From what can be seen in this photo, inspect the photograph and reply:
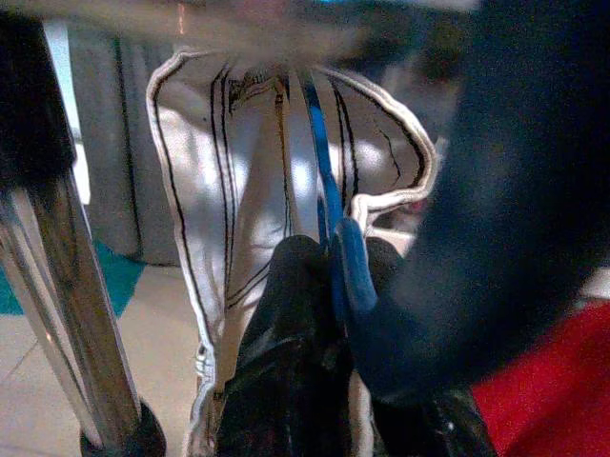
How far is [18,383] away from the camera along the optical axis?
85.7cm

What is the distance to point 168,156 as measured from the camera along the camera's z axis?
0.428 ft

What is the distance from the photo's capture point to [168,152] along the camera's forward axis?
0.130 metres

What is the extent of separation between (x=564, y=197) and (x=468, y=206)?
12 mm

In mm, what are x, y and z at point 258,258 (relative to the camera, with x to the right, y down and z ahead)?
(-18, 13, 147)

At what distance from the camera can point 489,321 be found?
5.5 cm

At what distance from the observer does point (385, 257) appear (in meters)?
0.071

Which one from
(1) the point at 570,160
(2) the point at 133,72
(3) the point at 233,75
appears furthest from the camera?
(2) the point at 133,72

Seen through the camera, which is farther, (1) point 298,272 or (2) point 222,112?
(2) point 222,112

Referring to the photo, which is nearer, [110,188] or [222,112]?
[222,112]

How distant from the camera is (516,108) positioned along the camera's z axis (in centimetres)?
4.7

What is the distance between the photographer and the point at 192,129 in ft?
0.414

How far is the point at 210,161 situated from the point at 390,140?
63 mm

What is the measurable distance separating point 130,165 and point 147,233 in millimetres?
203

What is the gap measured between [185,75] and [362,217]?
67 millimetres

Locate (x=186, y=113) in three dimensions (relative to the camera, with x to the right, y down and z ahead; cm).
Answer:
(-3.8, -3.5, 12.2)

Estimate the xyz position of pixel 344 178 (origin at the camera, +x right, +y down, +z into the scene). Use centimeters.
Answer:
(1.1, -1.3, 10.8)

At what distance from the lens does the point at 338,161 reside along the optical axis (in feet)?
0.356

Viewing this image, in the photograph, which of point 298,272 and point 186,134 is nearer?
point 298,272

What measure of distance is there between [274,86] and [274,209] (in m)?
0.044

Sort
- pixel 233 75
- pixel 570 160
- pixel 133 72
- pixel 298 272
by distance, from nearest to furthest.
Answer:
pixel 570 160 < pixel 298 272 < pixel 233 75 < pixel 133 72

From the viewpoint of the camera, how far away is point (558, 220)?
0.047 m
